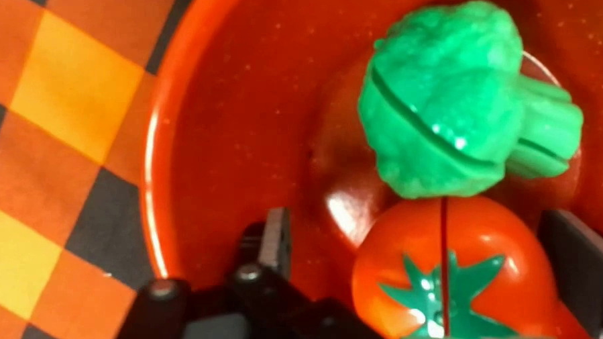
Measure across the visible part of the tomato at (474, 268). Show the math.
True size ≈ 5.7 cm
Opposite edges: (353, 273), (550, 266)
Size in the image = √((550 − 353)² + (273 − 266)²) = 197 px
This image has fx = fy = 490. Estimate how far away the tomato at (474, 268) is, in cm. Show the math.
Distance = focal length × true size / size in the image = 490 × 5.7 / 197 = 14.2 cm
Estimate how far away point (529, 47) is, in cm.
15.8
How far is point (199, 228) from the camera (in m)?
0.161
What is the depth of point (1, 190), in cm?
21.1
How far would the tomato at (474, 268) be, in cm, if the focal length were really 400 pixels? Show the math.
Distance = focal length × true size / size in the image = 400 × 5.7 / 197 = 11.6 cm
